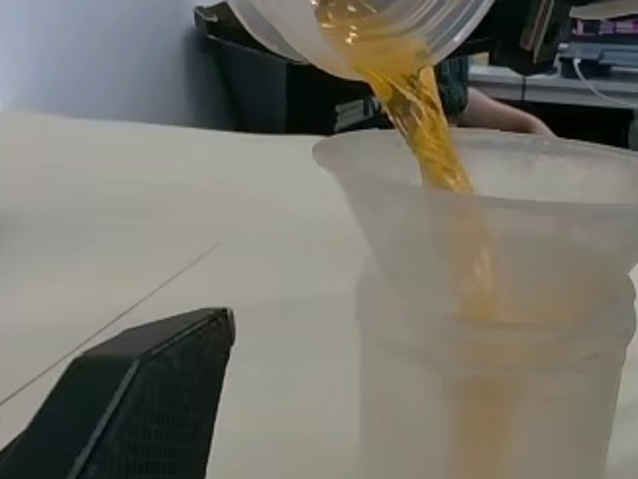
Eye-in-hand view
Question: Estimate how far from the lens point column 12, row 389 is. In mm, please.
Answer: 343

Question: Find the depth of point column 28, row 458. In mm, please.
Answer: 65

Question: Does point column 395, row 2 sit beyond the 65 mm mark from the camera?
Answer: Yes

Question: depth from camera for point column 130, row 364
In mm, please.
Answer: 76

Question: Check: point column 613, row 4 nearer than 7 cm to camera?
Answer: No

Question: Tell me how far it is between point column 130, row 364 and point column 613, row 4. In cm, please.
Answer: 13.1

